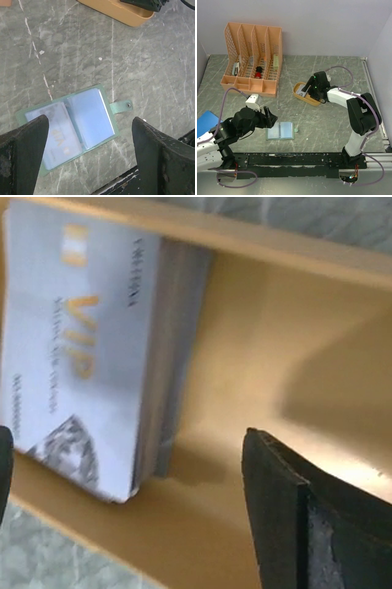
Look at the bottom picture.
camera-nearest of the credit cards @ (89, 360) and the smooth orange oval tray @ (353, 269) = The smooth orange oval tray.
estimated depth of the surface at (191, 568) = 16 cm.
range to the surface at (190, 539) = 17 cm.
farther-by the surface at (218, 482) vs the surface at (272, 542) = 7 cm.
